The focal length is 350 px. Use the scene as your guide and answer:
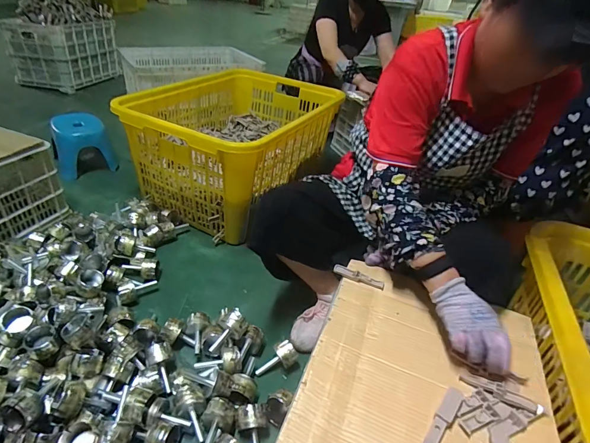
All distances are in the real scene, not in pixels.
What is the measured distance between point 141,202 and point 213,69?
908 millimetres

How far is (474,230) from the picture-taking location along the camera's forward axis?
47.17 inches

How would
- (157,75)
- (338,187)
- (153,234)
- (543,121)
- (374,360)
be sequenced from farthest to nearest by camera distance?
1. (157,75)
2. (153,234)
3. (338,187)
4. (543,121)
5. (374,360)

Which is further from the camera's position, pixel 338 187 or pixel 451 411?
pixel 338 187

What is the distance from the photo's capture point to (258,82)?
69.49 inches

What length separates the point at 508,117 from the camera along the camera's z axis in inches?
28.69

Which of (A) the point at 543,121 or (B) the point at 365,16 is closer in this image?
(A) the point at 543,121

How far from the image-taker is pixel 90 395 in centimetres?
67.4

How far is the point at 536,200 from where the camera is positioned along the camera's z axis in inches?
45.07

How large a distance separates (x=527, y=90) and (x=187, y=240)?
1019 mm

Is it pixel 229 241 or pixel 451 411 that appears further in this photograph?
pixel 229 241

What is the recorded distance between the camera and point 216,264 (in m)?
1.120

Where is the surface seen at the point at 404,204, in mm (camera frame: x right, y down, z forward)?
(200, -31, 667)

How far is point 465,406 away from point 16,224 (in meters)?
1.281

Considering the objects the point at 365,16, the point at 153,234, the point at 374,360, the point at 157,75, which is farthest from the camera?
the point at 365,16

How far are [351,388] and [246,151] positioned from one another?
697 millimetres

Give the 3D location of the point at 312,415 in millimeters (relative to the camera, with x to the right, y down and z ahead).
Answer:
(23, 270, 490)

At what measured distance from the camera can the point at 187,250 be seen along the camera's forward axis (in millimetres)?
1168

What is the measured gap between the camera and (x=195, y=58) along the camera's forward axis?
7.022 ft

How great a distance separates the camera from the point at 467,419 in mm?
513

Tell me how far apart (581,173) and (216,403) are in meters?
1.214

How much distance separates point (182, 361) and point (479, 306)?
0.667 m

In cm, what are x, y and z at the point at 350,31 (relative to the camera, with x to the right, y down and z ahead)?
(28.0, -98.3, 184.3)
